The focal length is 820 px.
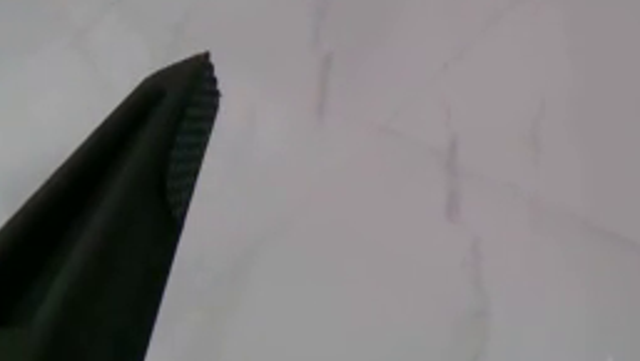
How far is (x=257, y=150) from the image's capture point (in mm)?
1464

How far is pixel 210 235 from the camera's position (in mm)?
1367

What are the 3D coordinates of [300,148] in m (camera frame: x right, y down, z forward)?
(-0.028, -0.057, 1.434)

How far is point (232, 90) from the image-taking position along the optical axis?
1.564 meters

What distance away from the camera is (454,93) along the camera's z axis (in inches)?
54.98

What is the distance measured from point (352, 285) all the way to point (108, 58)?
2.880ft

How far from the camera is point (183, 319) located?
1266 millimetres

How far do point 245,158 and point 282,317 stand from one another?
35.3 centimetres

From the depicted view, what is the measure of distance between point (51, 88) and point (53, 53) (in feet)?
0.417

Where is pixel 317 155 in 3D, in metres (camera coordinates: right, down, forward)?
(0.002, -0.043, 1.406)

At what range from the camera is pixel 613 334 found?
3.327 ft

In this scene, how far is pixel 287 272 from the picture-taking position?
1265 mm

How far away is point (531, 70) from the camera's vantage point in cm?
137.1

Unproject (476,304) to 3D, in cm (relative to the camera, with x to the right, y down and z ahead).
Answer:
(21.9, 17.2, 111.4)

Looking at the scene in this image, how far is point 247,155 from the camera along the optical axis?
1462 mm
